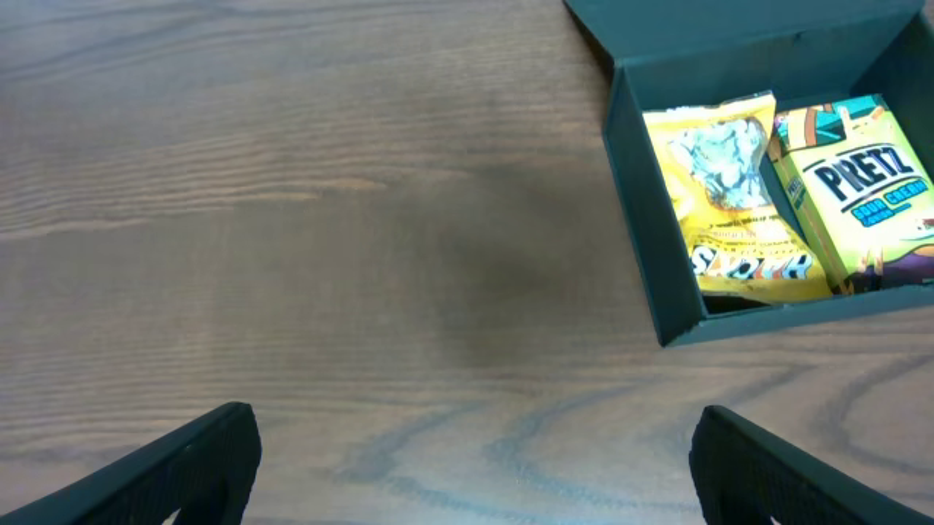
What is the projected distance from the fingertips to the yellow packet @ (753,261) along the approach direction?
That'd be 20.4 centimeters.
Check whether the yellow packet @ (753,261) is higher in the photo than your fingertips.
Yes.
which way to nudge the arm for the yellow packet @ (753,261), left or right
The answer is right.
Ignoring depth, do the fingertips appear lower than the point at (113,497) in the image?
No.
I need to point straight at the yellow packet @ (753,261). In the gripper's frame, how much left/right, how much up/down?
It's 18.4 centimeters right and 6.1 centimeters down.
